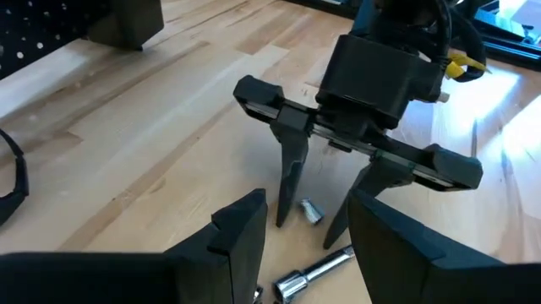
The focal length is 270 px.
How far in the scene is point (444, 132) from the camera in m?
0.333

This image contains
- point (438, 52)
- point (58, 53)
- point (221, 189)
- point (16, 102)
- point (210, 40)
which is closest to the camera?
point (438, 52)

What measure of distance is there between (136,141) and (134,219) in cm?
8.6

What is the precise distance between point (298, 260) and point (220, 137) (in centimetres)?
14.2

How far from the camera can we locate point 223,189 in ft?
0.762

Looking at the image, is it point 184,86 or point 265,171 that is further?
point 184,86

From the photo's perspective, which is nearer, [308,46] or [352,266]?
[352,266]

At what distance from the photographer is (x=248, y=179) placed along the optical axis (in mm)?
243

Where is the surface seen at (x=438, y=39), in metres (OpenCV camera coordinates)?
(0.111, -0.077, 0.181)

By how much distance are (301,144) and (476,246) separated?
17.2 cm

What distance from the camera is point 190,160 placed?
251 millimetres

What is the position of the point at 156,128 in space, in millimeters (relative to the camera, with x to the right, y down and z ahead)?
(-116, -26, 274)

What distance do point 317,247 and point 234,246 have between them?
15.8 cm

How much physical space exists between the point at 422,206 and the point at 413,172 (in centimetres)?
7.3

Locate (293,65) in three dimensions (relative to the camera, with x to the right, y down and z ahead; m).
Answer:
(0.031, -0.132, 0.404)

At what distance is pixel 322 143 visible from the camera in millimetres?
289

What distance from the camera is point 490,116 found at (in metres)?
0.370

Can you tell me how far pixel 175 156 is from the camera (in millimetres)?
251

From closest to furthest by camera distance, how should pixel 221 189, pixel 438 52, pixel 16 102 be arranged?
1. pixel 438 52
2. pixel 221 189
3. pixel 16 102

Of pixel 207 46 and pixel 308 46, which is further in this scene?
pixel 308 46

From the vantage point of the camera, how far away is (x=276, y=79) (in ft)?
1.210

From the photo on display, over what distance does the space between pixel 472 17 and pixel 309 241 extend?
2.037ft

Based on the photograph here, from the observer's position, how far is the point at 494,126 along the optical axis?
356 mm
